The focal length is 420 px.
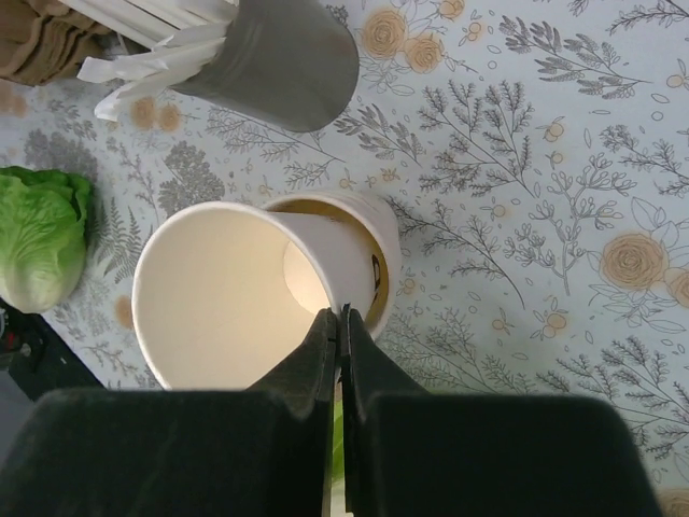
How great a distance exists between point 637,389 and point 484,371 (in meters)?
0.10

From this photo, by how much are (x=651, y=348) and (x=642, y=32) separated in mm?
214

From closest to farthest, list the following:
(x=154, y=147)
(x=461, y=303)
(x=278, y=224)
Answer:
(x=278, y=224), (x=461, y=303), (x=154, y=147)

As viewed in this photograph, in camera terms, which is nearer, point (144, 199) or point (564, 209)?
point (564, 209)

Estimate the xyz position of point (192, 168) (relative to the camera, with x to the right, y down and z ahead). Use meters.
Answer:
(-0.164, -0.102, 0.453)

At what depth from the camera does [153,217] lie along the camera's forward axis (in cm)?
48.3

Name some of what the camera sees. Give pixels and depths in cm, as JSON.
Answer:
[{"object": "top cup", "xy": [216, 292], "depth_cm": 19.5}]

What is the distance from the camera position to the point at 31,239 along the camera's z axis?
1.513 feet

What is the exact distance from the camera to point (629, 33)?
0.28 m

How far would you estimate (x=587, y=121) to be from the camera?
0.974 ft

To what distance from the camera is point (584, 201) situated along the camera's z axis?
30.3cm

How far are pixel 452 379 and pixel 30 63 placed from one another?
20.65 inches

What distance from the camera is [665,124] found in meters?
0.28

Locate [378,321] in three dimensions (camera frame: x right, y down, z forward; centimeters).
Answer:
(1.7, 2.9, 20.9)

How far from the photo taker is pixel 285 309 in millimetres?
230

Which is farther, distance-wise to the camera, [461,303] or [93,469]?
[461,303]

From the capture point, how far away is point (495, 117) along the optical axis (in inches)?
12.68

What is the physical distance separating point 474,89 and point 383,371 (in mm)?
299
